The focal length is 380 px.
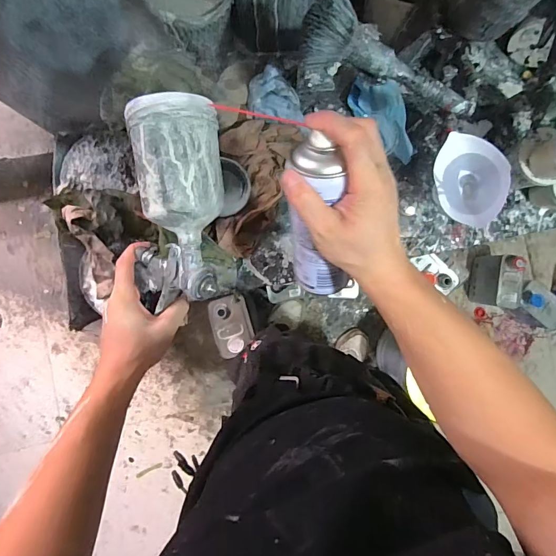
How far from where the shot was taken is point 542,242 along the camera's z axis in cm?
129.2

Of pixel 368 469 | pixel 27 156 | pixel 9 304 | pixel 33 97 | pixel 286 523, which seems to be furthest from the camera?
pixel 9 304

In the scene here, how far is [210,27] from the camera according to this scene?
552mm

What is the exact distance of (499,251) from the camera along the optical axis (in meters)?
1.30

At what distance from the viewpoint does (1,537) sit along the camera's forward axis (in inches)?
13.95

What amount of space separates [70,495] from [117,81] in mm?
587

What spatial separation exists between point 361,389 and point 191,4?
647mm

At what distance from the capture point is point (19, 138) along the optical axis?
1157 mm

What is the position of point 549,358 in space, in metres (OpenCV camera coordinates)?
(0.946, 0.271, 1.297)

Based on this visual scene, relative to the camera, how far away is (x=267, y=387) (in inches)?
19.98

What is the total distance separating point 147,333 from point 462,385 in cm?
31.5

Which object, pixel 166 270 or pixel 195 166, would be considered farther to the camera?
pixel 166 270

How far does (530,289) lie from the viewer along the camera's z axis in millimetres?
1168

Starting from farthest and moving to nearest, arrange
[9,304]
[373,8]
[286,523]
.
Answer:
[9,304] → [373,8] → [286,523]

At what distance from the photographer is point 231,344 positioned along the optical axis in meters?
1.06

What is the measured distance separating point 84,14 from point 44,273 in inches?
37.48

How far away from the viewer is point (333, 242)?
0.31m

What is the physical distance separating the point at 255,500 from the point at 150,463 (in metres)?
1.23

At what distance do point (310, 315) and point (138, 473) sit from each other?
78.2cm

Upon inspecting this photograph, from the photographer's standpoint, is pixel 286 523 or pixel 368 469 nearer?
pixel 286 523

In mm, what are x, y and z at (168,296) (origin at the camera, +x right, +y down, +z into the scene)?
(-122, 19, 440)

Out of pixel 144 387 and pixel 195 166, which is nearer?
pixel 195 166

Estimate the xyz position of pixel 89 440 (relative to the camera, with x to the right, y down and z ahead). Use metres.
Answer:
(-0.183, 0.156, 0.397)
